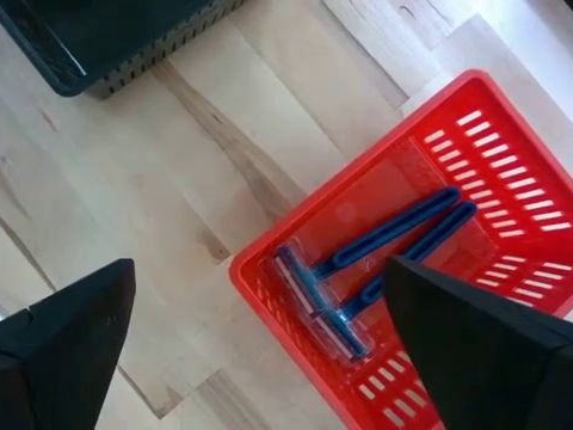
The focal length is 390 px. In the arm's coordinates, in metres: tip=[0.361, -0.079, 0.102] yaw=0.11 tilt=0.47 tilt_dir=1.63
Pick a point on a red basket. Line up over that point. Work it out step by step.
Red basket: at (519, 142)
Spot straight below the gripper: (251, 272)
Offset right in the image ≈ 0.127 m
Offset up in the image ≈ 0.059 m
Image right, in the arm's axes = (cos(yaw), sin(yaw)) = (cos(0.11), sin(0.11)) = (0.994, 0.110)
Image up, in the arm's axes = (-sin(yaw), cos(yaw)) = (-0.110, 0.994)
Move = offset right * image right + offset up * image up = 0.127 * (0.994, 0.110) + 0.059 * (-0.110, 0.994) = (0.120, 0.073) m
Target = tip + move = (0.361, -0.079) + (0.120, 0.073) = (0.481, -0.006) m
Length of the move = sqrt(0.120^2 + 0.073^2) = 0.140 m
Lined up already (within 0.02 m)? 0.140 >= 0.02, so no
